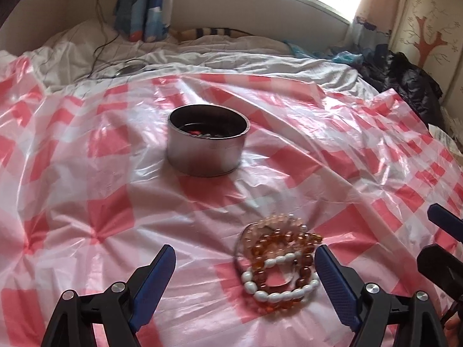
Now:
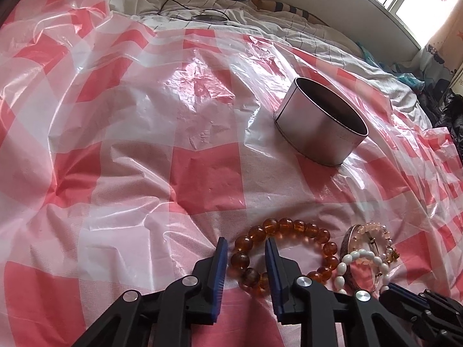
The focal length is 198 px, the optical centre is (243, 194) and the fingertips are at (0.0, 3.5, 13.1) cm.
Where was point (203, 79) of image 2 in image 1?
[105, 140]
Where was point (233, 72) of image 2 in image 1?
[129, 125]
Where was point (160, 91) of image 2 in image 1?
[75, 162]
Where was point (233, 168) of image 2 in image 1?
[126, 204]
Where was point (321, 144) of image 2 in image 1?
[199, 161]
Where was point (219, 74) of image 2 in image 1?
[120, 130]
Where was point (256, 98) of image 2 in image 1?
[146, 141]
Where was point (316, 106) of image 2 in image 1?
[181, 132]
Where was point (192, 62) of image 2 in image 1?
[99, 127]
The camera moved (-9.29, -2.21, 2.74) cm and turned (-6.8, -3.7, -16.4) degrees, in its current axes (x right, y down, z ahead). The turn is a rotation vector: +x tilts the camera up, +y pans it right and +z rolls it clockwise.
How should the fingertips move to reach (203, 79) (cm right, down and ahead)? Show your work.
Match in image 1: (105, 140)
Lens distortion: too large to triangulate
Depth by eye ≈ 17.6 cm
Right of the camera ≈ -4.1 cm
Down from the camera ≈ -11.9 cm
Offset = (right, down, depth) − fingertips = (-4.1, -11.9, 17.6) − (0.0, 3.5, 13.1) = (-4.1, -15.4, 4.5) cm
Between the fingers? no
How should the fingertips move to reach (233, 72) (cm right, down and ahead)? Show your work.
Match in image 1: (129, 125)
Lens distortion: too large to triangulate
Depth by eye ≈ 19.7 cm
Right of the camera ≈ -1.2 cm
Down from the camera ≈ -14.0 cm
Offset = (right, down, depth) − fingertips = (-1.2, -14.0, 19.7) − (0.0, 3.5, 13.1) = (-1.2, -17.5, 6.6) cm
Between the fingers? no
